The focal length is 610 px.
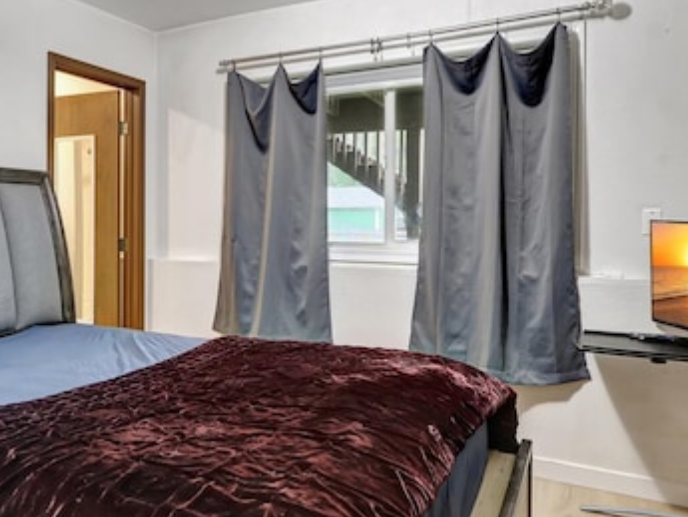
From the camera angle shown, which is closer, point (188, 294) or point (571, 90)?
point (571, 90)

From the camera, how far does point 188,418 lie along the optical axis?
149cm

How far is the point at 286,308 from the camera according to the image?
3.64m

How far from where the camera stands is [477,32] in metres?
3.28

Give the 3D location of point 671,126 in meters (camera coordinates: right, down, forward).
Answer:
(1.42, -0.60, 3.05)

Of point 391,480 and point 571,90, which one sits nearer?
point 391,480

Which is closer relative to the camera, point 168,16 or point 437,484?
point 437,484

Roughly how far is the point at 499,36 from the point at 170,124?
7.01 feet

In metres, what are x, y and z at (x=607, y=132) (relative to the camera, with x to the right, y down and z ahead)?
(1.19, -0.60, 3.14)

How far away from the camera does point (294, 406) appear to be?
63.8 inches

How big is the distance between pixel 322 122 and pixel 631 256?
1.67m

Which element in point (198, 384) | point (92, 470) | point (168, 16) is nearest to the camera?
point (92, 470)

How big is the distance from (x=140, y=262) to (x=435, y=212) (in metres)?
1.99

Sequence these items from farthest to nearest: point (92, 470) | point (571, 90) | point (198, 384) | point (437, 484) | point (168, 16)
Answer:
1. point (168, 16)
2. point (571, 90)
3. point (198, 384)
4. point (437, 484)
5. point (92, 470)

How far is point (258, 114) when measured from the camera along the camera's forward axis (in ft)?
12.1

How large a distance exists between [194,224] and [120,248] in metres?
0.53

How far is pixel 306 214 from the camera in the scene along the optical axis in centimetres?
362

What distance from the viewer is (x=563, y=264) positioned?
10.2ft

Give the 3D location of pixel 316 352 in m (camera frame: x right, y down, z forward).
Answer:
(-0.12, 0.34, 2.29)

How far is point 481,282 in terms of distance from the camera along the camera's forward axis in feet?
10.6

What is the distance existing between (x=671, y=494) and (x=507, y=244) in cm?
127

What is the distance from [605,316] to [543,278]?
1.05 feet

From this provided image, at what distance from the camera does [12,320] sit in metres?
2.75
